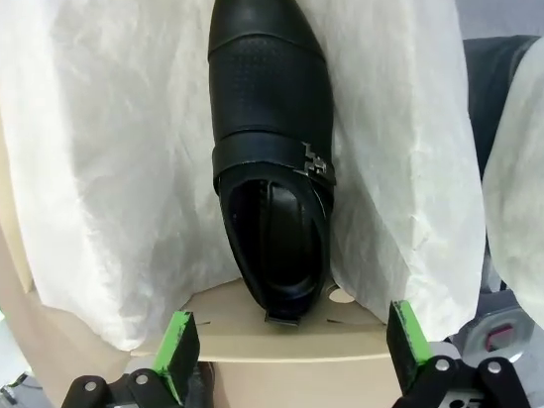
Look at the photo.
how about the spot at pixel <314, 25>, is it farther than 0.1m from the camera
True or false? true
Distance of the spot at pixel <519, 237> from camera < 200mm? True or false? false
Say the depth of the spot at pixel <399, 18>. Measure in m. 0.157m
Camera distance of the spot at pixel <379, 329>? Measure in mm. 245mm
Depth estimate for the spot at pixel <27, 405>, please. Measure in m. 2.087m
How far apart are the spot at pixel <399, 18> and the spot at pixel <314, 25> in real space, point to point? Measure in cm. 12.3cm
